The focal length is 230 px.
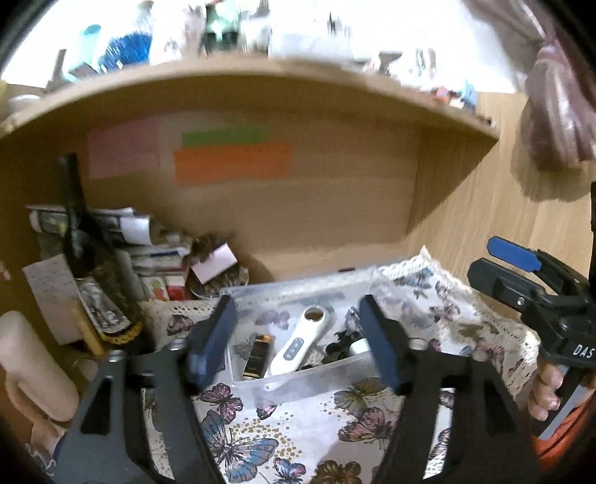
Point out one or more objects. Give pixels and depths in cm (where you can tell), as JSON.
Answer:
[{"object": "white cube", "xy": [358, 344], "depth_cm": 27.1}, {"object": "dark bottle", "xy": [80, 238]}, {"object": "butterfly cloth", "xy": [238, 439]}, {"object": "clear plastic bin", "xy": [317, 378]}]

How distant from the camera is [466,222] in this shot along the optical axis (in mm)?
367

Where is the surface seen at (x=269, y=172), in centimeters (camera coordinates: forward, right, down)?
(38.7, -5.0, -11.9)

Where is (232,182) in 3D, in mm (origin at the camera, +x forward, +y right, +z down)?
(373, -111, -99)

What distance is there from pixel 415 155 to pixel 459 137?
13.1 centimetres

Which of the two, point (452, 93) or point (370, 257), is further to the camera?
point (370, 257)

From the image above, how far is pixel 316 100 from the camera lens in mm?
261

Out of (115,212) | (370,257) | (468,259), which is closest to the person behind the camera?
(115,212)

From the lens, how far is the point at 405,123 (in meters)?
0.419

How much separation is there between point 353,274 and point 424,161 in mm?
312

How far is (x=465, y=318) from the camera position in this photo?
0.341 metres

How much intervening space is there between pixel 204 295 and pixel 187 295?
0.027 meters

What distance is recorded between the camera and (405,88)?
177mm

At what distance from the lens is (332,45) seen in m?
0.131

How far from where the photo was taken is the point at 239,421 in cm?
19.1

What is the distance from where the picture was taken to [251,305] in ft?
1.219

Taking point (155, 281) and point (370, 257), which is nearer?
point (155, 281)

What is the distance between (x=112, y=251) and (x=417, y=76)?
1.755 feet
